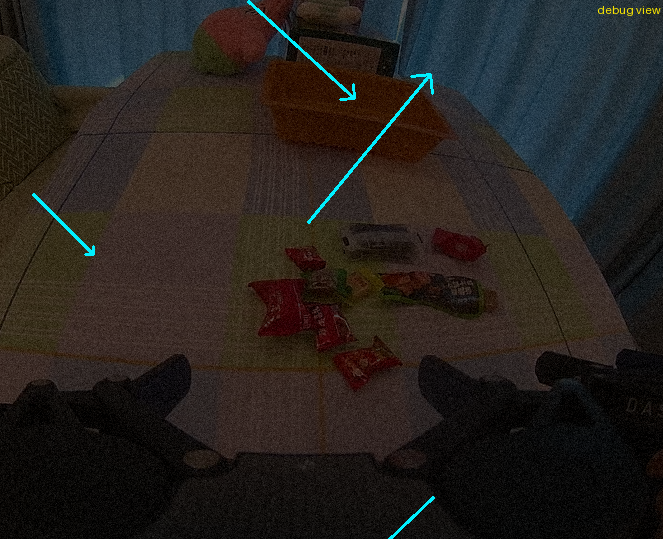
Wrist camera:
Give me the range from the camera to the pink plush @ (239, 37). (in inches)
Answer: 21.1 in
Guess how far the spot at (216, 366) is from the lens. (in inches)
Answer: 10.0 in
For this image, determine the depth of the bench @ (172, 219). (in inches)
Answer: 13.4 in
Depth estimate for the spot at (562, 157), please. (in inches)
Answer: 35.9 in
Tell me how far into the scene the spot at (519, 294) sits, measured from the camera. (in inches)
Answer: 14.7 in
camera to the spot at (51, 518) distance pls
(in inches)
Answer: 1.2 in
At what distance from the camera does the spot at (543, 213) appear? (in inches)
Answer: 20.0 in
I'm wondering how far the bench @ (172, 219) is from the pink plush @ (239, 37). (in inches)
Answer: 16.8 in
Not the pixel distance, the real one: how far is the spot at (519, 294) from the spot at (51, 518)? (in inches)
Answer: 17.1 in
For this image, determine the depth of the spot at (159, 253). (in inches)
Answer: 12.2 in
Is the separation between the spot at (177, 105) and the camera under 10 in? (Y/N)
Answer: N
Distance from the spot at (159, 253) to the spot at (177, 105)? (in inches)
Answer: 12.7 in
